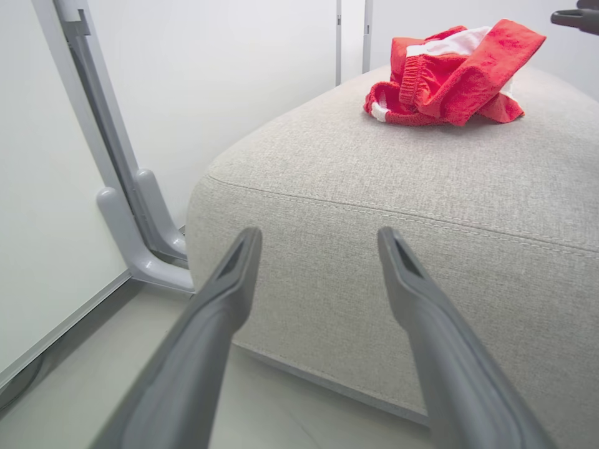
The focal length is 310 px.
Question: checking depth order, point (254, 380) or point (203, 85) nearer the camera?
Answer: point (254, 380)

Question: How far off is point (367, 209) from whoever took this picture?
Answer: ~0.253 m

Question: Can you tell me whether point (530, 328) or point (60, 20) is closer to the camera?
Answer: point (530, 328)

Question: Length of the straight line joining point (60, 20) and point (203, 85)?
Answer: ~0.287 m

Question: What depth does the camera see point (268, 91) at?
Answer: ~0.919 m

